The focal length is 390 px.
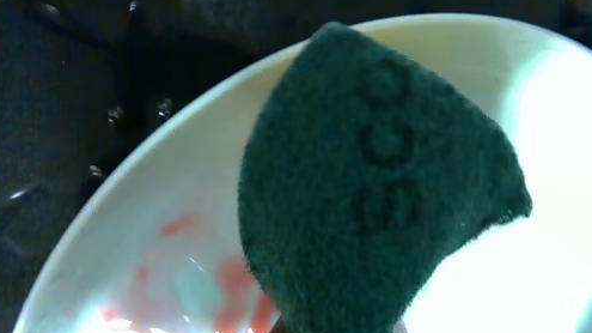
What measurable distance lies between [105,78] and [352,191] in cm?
5.6

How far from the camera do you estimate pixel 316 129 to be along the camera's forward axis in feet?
0.208

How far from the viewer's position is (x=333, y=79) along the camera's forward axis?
0.064 metres

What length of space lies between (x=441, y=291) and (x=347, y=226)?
0.069m

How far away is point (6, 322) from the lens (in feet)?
0.292

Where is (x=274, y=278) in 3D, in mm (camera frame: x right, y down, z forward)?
(-4, 19, 65)

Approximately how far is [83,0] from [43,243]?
0.167 feet

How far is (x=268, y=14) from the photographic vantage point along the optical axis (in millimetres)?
87

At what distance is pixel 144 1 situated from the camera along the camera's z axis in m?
0.082

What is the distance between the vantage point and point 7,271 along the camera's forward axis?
3.42 inches

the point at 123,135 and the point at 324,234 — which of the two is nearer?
the point at 324,234

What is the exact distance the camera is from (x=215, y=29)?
85 millimetres

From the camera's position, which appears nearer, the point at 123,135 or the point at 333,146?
the point at 333,146

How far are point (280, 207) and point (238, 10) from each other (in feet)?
0.151

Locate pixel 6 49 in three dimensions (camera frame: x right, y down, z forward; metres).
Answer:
(-0.054, -0.022, 0.079)

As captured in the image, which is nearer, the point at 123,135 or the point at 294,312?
the point at 294,312

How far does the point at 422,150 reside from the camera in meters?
0.062

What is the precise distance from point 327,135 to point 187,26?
42mm

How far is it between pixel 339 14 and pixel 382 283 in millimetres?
61

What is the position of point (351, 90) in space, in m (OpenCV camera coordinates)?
(0.009, -0.012, 0.063)

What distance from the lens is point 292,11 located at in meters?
0.088
